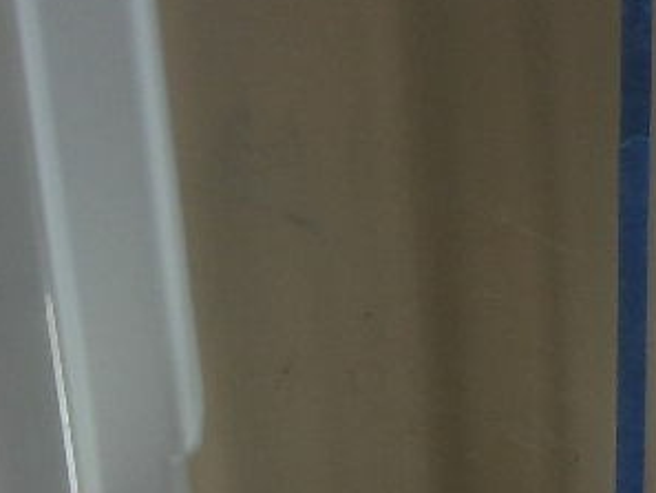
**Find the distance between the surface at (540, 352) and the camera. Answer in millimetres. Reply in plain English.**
Along the camera's viewing axis, the surface at (540, 352) is 334 mm out.

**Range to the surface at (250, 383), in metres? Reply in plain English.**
The surface at (250, 383) is at a depth of 0.330 m.

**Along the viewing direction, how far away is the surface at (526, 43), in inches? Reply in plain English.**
The distance between the lens and the surface at (526, 43) is 12.8 in.

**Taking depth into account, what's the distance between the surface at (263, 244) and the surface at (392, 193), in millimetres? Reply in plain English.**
Measured in 3D, the distance from the surface at (263, 244) to the surface at (392, 193) is 44 mm.

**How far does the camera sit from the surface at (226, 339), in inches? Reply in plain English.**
The camera sees the surface at (226, 339) at a depth of 12.9 in.

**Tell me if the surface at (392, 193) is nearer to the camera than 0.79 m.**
yes

